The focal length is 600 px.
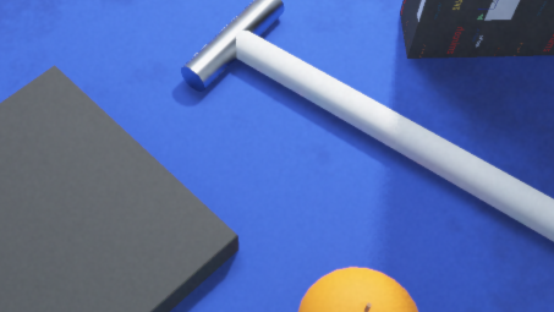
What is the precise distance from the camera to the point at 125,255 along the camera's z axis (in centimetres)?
40.5

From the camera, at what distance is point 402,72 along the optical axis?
530 mm

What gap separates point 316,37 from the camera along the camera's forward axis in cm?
55.1

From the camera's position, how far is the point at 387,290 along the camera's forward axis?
1.174ft

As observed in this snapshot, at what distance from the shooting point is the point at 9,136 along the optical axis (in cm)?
45.6

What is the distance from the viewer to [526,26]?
51.1 cm

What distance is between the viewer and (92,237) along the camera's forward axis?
41.1cm

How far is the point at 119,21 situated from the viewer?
56.0 centimetres
